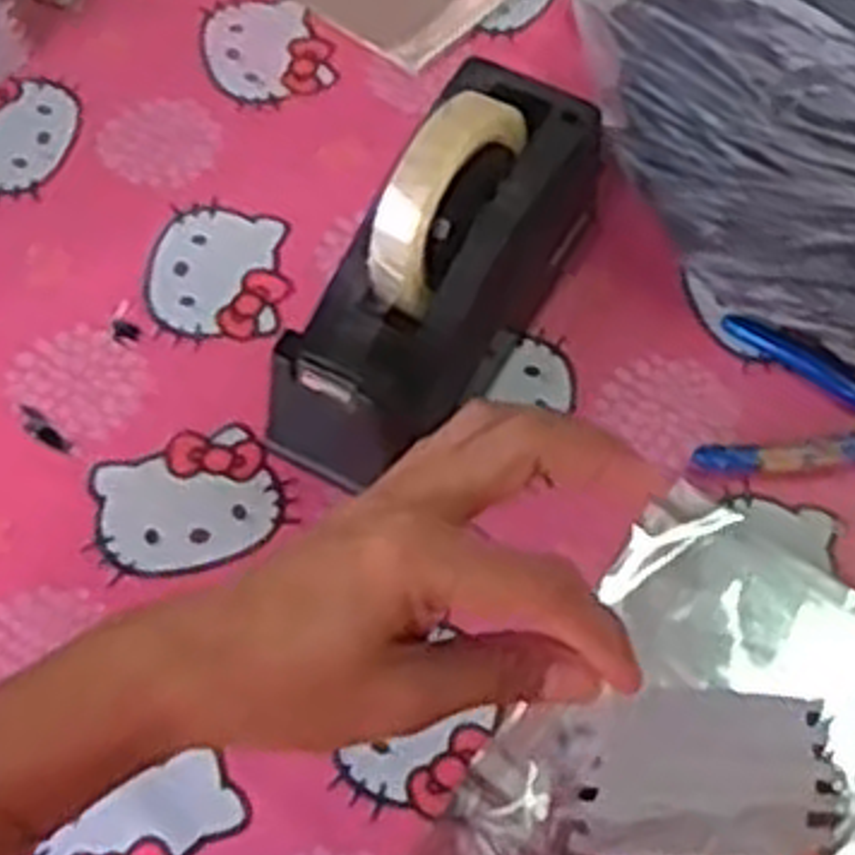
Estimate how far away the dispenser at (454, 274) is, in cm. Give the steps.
Edges: (561, 92), (312, 476)
Actual size: about 21.3 cm
Apparent size = sqrt((561 - 312)^2 + (476 - 92)^2) = 458 px
Focal length: about 1450 px
Depth = focal length * actual size / apparent size = 1450 * 21.3 / 458 = 67.4 cm
